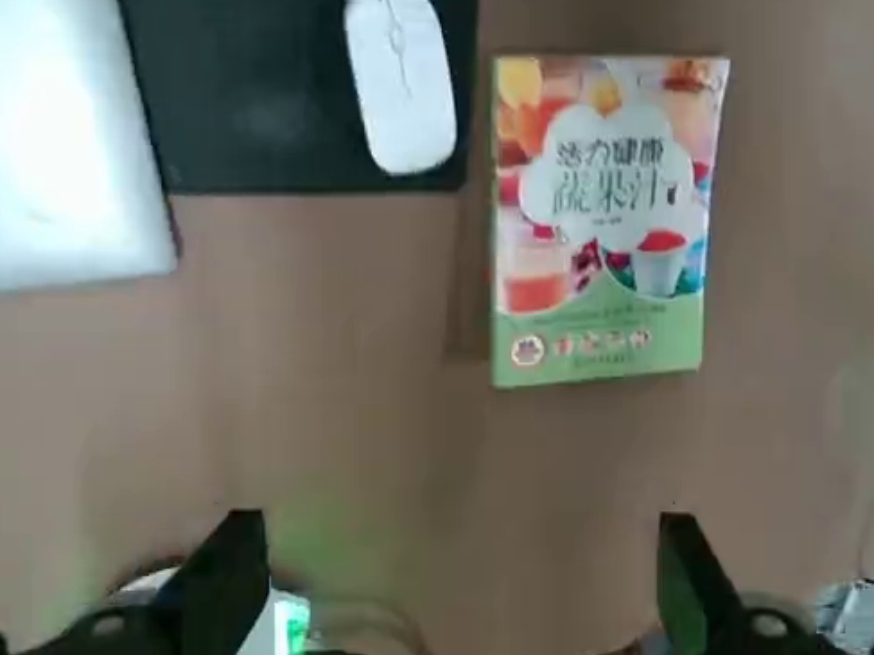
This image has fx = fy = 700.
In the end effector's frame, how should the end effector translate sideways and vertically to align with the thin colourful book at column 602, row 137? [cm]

The gripper should go 7.2 centimetres to the right and 12.1 centimetres up.

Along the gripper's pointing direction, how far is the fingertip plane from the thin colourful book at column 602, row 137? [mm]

It's 357 millimetres.

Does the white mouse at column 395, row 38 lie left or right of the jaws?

Confirmed: left.

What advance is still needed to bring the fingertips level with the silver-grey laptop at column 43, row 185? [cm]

25.2 centimetres ahead.

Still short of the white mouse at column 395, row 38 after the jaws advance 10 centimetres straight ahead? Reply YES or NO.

YES

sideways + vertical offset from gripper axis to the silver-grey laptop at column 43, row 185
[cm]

The in-plane displacement from the gripper axis to the silver-grey laptop at column 43, row 185 amounts to 26.2 centimetres to the left and 8.5 centimetres up.

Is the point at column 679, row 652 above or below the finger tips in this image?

The point at column 679, row 652 appears below the finger tips in the image.

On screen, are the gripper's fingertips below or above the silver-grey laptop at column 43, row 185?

In the shot, the gripper's fingertips are below the silver-grey laptop at column 43, row 185.

